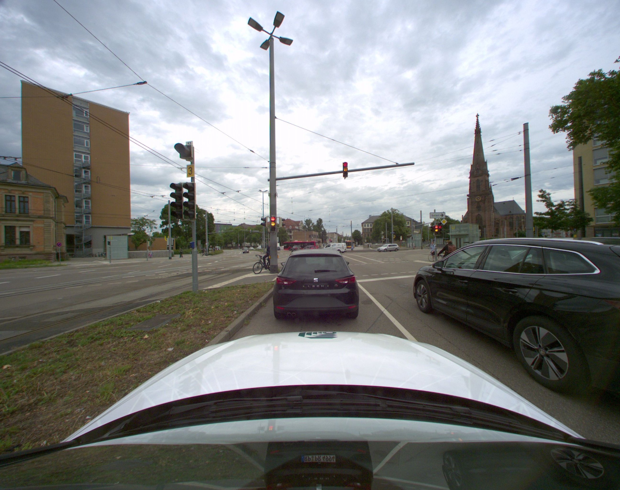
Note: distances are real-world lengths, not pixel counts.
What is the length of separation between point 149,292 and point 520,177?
24819mm

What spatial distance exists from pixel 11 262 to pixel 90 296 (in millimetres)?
37757

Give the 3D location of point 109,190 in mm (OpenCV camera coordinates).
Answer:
(-52378, -13345, 59256)

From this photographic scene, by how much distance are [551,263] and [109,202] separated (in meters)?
79.7

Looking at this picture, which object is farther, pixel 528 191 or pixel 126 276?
pixel 528 191

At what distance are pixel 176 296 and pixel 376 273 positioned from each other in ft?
30.1

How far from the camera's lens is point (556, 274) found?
2475 millimetres

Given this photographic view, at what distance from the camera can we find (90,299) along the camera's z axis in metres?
7.50

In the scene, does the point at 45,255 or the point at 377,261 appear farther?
the point at 45,255

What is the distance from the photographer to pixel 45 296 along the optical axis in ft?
27.4

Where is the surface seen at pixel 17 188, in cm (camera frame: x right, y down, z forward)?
(-4055, -744, 3165)

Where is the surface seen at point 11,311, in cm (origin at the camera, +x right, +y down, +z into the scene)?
(-810, 178, 619)

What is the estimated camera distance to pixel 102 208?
58.2 metres

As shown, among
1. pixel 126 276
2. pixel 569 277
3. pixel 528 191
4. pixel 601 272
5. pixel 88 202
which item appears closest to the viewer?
pixel 601 272

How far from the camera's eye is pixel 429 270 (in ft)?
16.4

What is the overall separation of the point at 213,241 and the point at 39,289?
55.0 m

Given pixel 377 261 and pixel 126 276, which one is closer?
pixel 126 276

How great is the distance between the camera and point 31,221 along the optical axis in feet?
106

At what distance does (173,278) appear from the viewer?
488 inches

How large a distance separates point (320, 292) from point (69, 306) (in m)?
7.65

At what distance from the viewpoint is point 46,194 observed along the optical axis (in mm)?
33439

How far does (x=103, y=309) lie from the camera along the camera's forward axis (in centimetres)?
618

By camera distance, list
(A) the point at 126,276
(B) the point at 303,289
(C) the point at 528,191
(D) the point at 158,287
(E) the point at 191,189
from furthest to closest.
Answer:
(C) the point at 528,191, (A) the point at 126,276, (D) the point at 158,287, (E) the point at 191,189, (B) the point at 303,289
